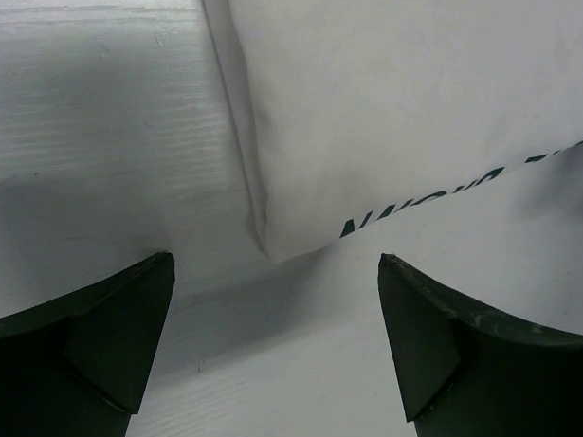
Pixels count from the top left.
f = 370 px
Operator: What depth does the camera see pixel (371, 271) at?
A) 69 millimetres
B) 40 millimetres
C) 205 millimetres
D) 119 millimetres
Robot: C) 205 millimetres
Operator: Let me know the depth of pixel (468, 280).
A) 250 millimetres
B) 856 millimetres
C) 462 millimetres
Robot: A) 250 millimetres
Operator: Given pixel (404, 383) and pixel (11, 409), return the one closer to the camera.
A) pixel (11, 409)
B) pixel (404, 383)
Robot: A) pixel (11, 409)
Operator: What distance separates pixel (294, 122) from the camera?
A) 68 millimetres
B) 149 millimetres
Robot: B) 149 millimetres
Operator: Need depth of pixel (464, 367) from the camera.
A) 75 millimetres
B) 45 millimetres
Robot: A) 75 millimetres
